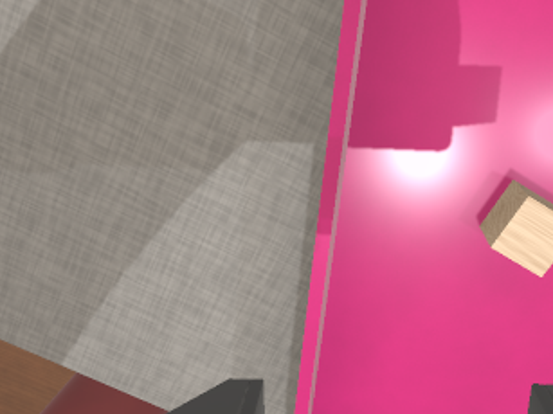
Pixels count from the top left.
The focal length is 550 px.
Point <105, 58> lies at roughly 25.0 centimetres from the camera.
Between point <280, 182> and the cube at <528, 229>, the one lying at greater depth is point <280, 182>.
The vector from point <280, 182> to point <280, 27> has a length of 6.7 centimetres.
